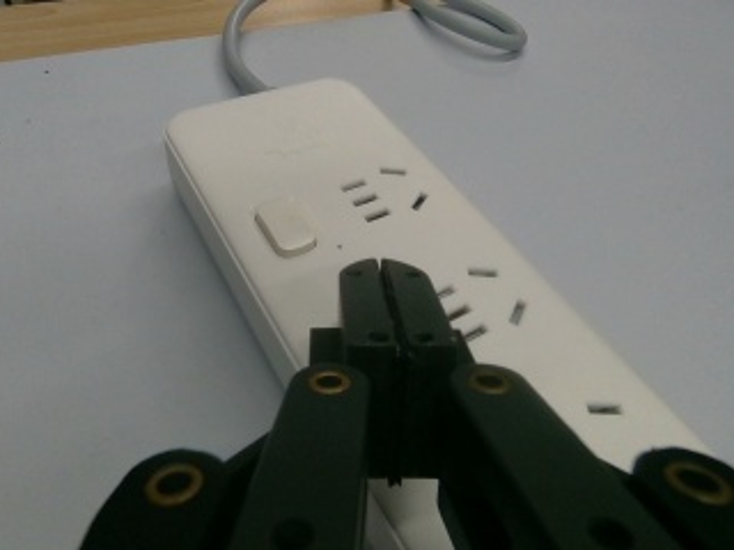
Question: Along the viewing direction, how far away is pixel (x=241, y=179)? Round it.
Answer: 6 in

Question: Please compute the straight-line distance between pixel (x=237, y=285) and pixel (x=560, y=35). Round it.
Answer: 10 in

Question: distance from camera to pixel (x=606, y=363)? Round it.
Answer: 5 in

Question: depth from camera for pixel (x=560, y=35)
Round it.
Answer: 11 in

